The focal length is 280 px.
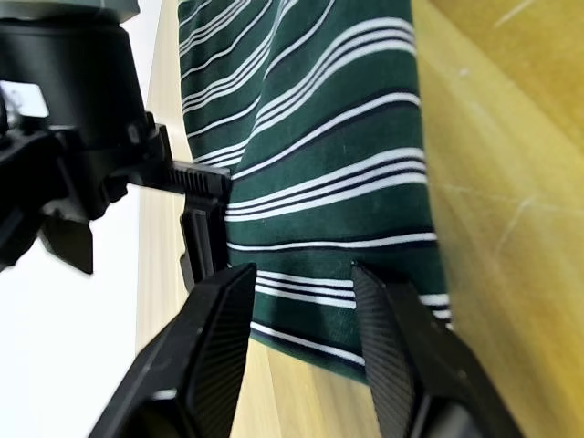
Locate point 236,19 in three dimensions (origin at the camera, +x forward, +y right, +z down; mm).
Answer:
(179, -39, -141)

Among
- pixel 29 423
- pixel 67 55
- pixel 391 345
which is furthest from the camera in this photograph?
pixel 29 423

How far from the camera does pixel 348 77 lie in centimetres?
9.3

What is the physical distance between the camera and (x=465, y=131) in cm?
7.6

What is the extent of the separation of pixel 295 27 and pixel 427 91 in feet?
0.212

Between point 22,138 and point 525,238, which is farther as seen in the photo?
point 22,138

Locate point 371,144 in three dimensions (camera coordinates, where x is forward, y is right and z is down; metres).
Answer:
(0.089, 0.024, -0.030)

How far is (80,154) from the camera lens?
13.2 cm

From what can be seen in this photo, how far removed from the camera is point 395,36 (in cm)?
8.5

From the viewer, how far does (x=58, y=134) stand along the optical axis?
0.126 m

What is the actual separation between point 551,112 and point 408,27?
0.158ft

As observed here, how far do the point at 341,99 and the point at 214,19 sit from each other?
0.169 m

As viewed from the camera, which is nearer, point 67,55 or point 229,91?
point 67,55

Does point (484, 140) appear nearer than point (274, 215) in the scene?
Yes

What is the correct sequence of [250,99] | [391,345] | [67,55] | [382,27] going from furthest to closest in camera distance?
[250,99] > [67,55] > [382,27] > [391,345]

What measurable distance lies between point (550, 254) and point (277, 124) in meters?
0.103

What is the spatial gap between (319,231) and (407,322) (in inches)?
2.02

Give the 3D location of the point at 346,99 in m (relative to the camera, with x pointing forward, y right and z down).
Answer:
(0.093, 0.017, -0.047)

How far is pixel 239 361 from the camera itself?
80 mm

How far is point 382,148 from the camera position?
0.088 metres

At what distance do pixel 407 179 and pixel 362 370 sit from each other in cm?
6.3

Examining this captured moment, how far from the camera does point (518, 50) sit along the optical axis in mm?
67

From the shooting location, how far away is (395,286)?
0.071m
